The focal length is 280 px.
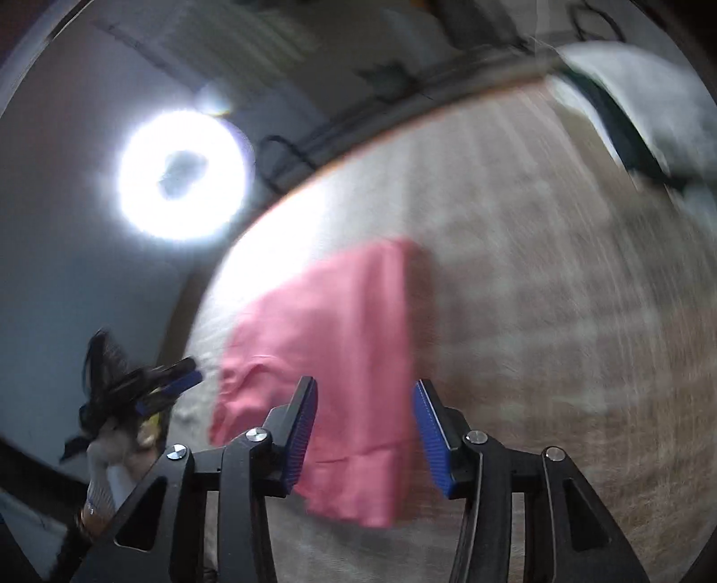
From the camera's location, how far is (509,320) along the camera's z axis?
6.28 inches

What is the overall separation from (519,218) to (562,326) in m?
0.095

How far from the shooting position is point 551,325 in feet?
0.458

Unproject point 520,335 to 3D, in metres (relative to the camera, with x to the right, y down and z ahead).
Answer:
(0.100, 0.015, 0.151)

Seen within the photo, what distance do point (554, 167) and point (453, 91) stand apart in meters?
1.087

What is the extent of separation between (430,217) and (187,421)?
0.522m

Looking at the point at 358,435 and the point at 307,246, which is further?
the point at 307,246

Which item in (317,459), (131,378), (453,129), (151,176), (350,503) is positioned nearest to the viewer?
(350,503)

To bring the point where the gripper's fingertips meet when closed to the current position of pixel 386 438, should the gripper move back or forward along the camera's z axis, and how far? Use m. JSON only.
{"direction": "forward", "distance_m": 0.041}

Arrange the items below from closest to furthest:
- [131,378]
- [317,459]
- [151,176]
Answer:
[317,459], [131,378], [151,176]

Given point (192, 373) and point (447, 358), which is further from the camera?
point (192, 373)

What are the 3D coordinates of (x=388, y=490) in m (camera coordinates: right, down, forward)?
(0.018, 0.116, 0.151)

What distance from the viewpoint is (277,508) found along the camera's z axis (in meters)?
0.202

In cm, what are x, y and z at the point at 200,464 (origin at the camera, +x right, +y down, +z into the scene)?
(-4.8, 4.6, 6.4)

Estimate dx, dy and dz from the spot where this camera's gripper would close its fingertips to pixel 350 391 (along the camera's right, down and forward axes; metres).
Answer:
(-0.008, 0.023, 0.070)

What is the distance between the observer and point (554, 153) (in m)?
0.180

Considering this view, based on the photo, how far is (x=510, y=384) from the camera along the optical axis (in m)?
0.143

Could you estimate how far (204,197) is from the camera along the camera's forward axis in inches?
20.37

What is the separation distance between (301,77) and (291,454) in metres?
1.452

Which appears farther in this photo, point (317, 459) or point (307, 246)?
point (307, 246)

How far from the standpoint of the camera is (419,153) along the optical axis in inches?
12.10

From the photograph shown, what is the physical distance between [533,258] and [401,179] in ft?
0.650

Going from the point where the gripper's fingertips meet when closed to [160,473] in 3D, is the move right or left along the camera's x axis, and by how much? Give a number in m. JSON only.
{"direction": "left", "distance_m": 0.057}

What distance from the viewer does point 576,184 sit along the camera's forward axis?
157mm

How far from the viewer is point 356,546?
5.71 inches

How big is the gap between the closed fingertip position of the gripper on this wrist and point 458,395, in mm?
70

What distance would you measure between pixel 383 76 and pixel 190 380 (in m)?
0.966
